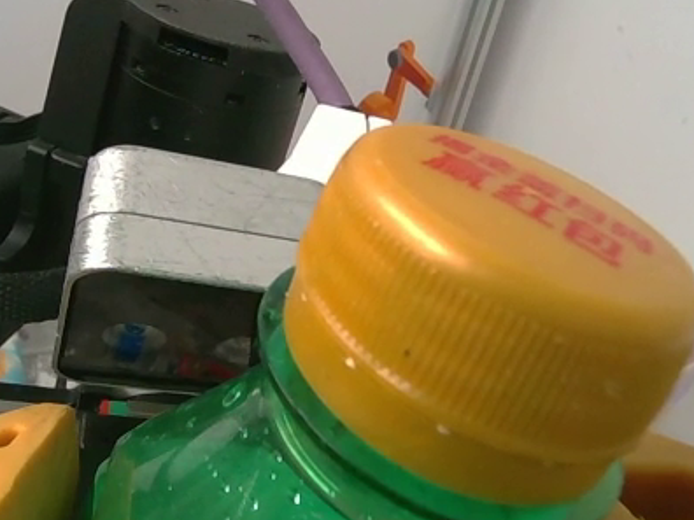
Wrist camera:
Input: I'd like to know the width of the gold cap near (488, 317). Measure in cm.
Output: 3.2 cm
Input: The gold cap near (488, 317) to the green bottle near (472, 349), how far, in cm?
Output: 0.3 cm
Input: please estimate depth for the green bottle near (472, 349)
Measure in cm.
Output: 5.0 cm
